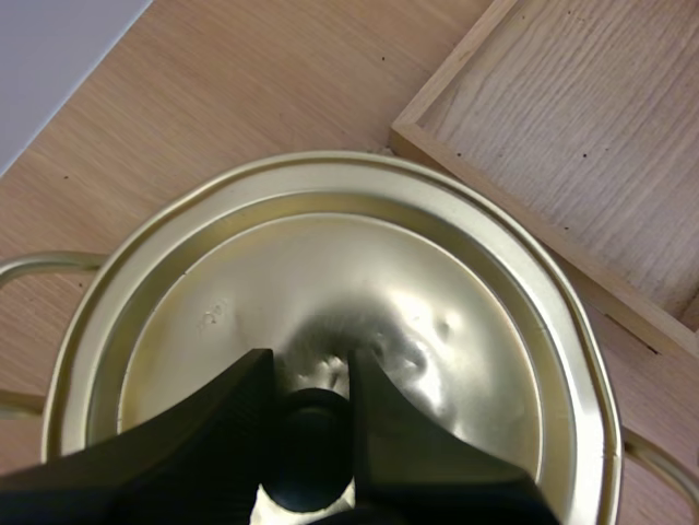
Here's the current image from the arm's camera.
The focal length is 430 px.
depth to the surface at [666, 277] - 0.189 metres.
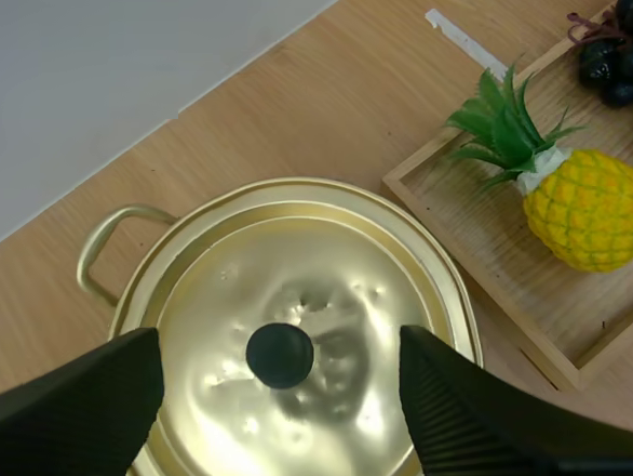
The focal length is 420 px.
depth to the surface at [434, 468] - 0.087 metres.
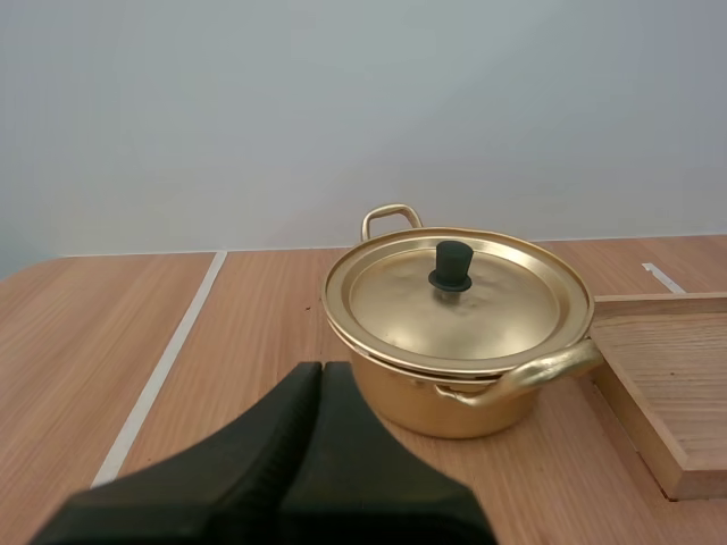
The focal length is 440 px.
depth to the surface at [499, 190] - 0.468 metres.
